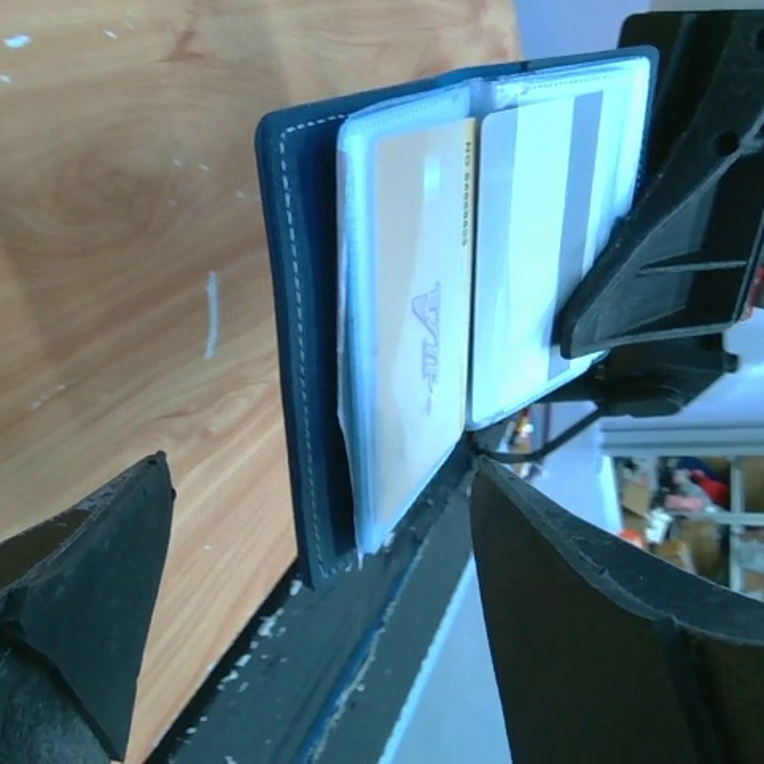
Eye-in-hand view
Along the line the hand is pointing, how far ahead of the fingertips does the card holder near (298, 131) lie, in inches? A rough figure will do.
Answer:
Roughly 1 in ahead of the tips.
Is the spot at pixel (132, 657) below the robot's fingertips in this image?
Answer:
Yes.
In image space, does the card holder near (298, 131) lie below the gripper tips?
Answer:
No.
